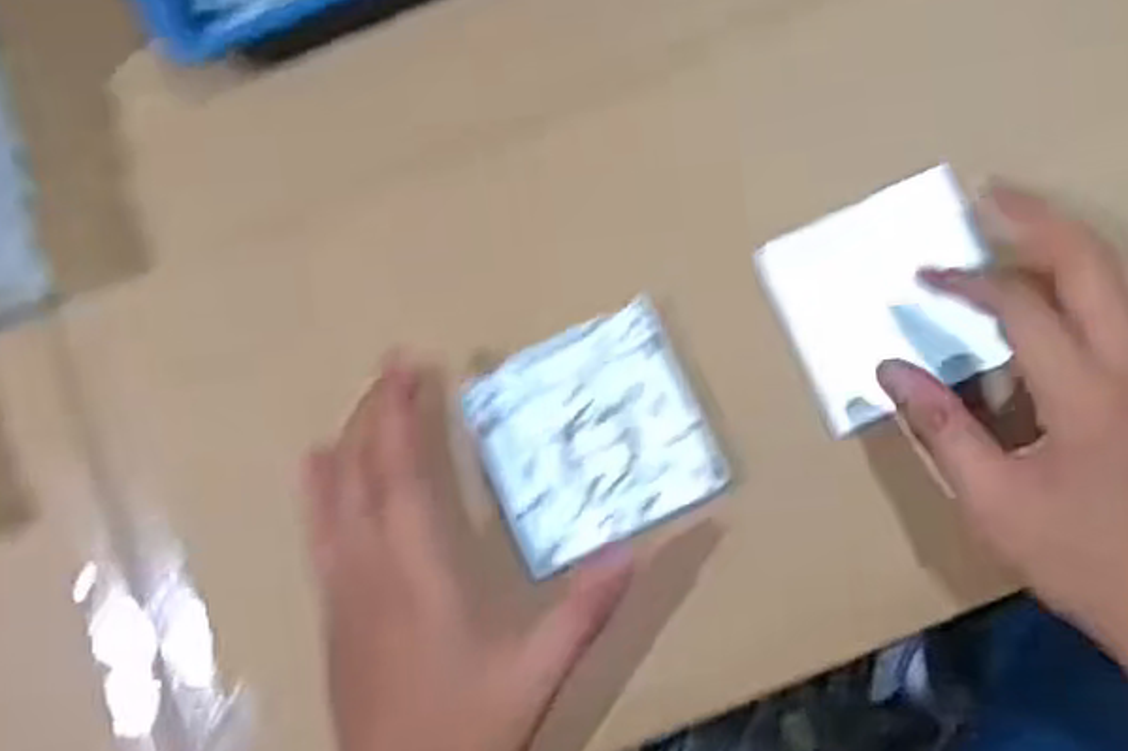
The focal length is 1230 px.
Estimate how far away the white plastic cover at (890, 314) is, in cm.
51.6
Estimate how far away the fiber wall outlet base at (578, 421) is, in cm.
51.7
